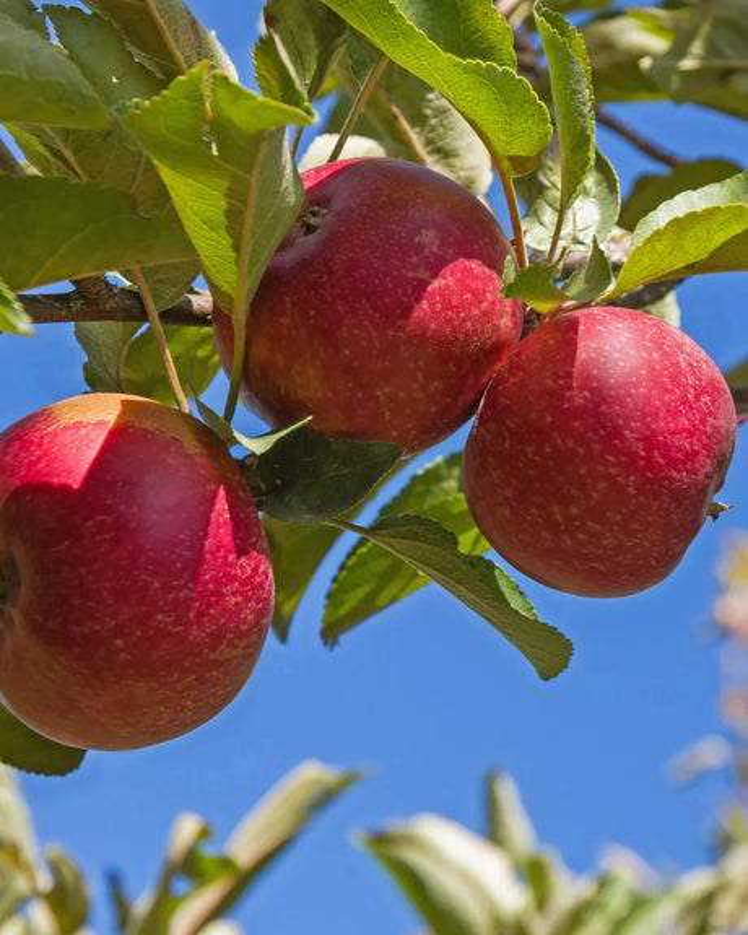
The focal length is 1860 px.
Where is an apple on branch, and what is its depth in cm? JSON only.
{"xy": [379, 308], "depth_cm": 45.2}
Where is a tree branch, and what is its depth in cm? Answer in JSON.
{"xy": [111, 306], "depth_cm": 47.5}
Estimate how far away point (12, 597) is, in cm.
44.8
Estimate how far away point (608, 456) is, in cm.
45.6
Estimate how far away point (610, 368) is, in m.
0.462
